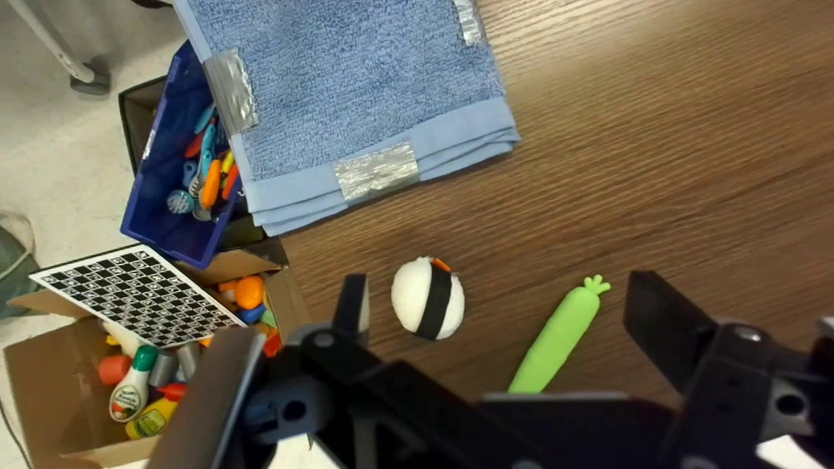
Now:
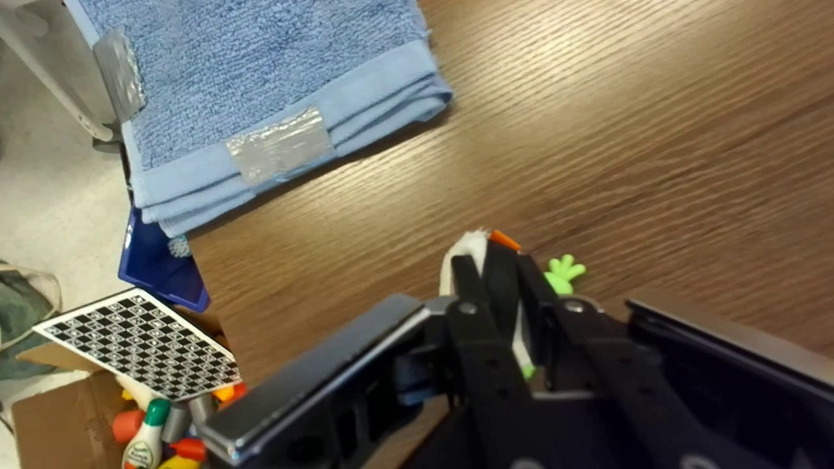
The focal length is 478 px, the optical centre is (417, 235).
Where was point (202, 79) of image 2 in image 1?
[315, 109]
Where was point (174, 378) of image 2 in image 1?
[165, 327]
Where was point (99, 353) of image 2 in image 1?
[93, 302]
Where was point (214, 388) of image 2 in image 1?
[201, 337]
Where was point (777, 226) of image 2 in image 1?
[747, 262]
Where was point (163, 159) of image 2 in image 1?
[274, 173]
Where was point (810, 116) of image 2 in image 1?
[782, 183]
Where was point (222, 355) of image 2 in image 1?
[215, 308]
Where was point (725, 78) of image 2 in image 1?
[726, 147]
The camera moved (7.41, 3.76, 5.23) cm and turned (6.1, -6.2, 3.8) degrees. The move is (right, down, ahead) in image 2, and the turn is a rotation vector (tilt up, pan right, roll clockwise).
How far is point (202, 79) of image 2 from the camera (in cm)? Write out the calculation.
Same point in image 1: (315, 109)
Lens distortion: small
Corrected for the turn = (315, 109) rotated by (-6.1, 6.2, -3.8) degrees = (364, 169)
Parallax in x = 364 − 202 = 162 px
Pixels from centre = 364 − 417 = -53 px
Depth = (focal length × move right − pixels from centre × move ahead) ÷ parallax = (478 × 7.41 − (-53) × 5.23) ÷ 162 = (3541.98 − (-277.19)) ÷ 162 = 3819.17 ÷ 162 = 23.6 cm
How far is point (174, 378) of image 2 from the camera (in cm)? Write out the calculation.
Same point in image 1: (165, 327)
Lens distortion: small
Corrected for the turn = (165, 327) rotated by (-6.1, 6.2, -3.8) degrees = (230, 390)
Parallax in x = 230 − 174 = 56 px
Pixels from centre = 230 − 417 = -187 px
Depth = (focal length × move right − pixels from centre × move ahead) ÷ parallax = (478 × 7.41 − (-187) × 5.23) ÷ 56 = (3541.98 − (-978.01)) ÷ 56 = 4519.99 ÷ 56 = 80.7 cm
